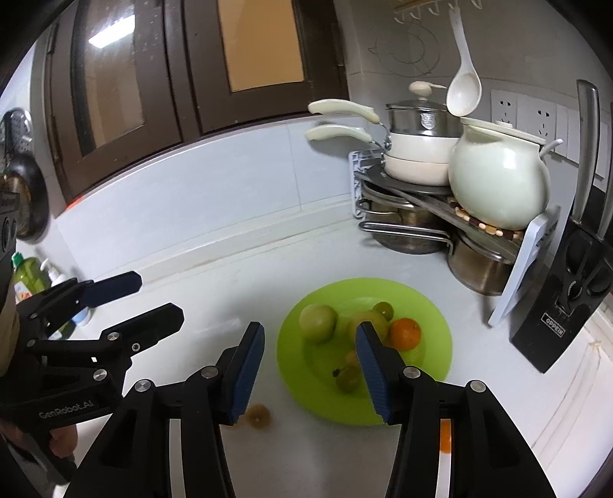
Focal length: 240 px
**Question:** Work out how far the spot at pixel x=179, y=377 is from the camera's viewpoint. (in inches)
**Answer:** 10.5

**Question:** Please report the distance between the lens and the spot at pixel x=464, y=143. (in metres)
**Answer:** 0.218

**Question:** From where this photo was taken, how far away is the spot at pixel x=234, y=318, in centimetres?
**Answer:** 35.2

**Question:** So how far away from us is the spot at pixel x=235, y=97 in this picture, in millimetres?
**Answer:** 396

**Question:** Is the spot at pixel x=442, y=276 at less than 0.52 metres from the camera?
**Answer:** yes

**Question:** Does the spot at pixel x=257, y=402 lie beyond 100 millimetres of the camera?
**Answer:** yes

